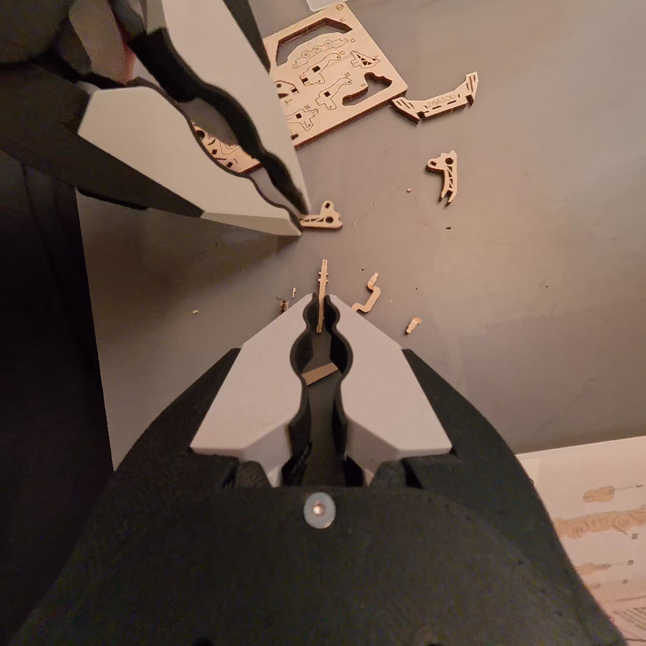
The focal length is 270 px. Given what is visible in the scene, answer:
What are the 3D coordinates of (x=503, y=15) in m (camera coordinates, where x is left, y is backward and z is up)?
(-0.126, -0.189, 0.214)

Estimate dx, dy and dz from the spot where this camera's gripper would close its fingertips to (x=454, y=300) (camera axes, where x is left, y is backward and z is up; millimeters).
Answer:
(-74, -1, -2)

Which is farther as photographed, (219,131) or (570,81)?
(570,81)

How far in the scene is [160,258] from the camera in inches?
6.66

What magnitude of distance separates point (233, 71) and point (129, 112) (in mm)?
42

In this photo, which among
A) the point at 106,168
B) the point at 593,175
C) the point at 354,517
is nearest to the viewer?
the point at 354,517

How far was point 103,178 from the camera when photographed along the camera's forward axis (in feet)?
0.279

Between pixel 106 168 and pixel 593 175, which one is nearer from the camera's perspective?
pixel 106 168

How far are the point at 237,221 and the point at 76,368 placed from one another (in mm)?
132

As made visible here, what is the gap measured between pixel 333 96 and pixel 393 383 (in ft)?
0.645

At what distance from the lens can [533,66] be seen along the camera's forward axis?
0.591 ft

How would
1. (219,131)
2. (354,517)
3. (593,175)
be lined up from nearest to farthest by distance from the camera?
(354,517)
(219,131)
(593,175)

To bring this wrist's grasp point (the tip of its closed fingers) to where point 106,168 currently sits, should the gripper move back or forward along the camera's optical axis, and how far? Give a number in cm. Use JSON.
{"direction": "back", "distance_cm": 6.8}

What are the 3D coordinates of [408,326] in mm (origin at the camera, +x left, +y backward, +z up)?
(-47, -149, -2)

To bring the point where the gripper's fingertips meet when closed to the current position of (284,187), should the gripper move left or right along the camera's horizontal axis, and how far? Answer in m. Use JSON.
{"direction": "left", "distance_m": 0.021}

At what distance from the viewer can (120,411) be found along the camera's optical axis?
0.151m

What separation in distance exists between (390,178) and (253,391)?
0.515 feet

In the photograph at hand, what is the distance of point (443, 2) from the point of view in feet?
0.637

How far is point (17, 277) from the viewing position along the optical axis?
0.171 meters

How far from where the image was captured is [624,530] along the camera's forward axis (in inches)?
4.08

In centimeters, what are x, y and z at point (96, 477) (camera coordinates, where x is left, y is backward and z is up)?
(12.2, -14.6, -8.3)

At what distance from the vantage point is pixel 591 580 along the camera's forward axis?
0.362ft

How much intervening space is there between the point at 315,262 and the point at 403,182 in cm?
7.5

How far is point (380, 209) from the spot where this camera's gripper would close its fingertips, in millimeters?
67

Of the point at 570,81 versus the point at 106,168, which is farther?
the point at 570,81

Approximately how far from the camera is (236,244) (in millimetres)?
168

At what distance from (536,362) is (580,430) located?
3.8 centimetres
